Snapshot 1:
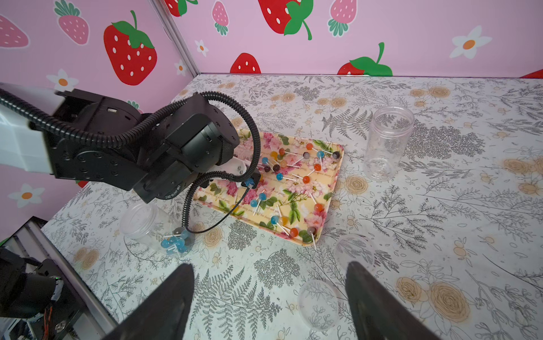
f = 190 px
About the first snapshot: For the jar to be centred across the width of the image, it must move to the left.
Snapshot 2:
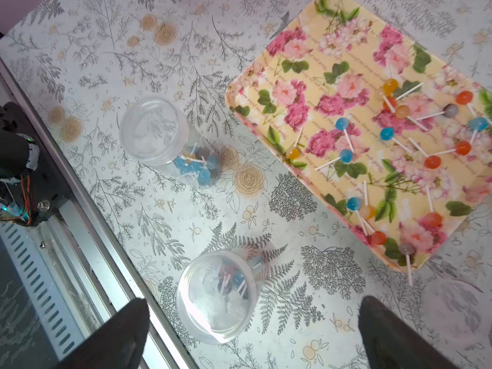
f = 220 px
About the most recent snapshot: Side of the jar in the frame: left.
